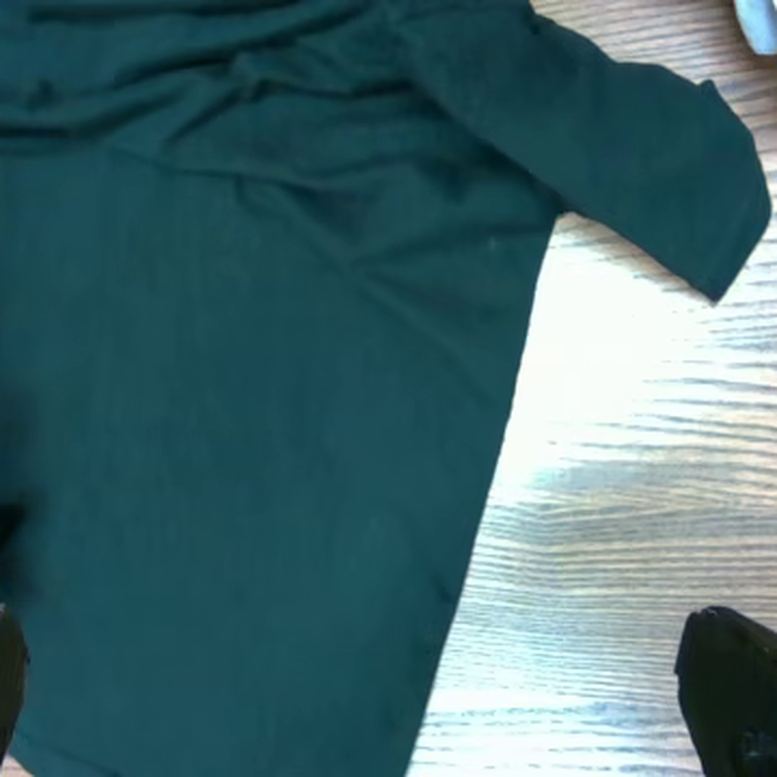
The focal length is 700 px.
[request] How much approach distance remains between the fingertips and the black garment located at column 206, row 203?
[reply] about 32.6 centimeters
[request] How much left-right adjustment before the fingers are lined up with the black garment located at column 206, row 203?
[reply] left 8.3 centimeters
